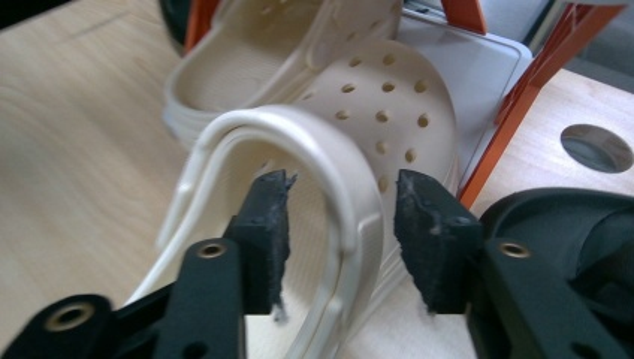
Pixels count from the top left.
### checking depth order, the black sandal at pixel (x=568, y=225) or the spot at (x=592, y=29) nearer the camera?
Closer: the spot at (x=592, y=29)

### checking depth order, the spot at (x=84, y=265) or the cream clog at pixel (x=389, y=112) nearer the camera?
Closer: the cream clog at pixel (x=389, y=112)

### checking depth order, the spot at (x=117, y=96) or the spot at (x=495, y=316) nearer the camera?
Closer: the spot at (x=495, y=316)

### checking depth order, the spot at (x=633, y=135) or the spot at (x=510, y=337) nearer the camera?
Closer: the spot at (x=510, y=337)

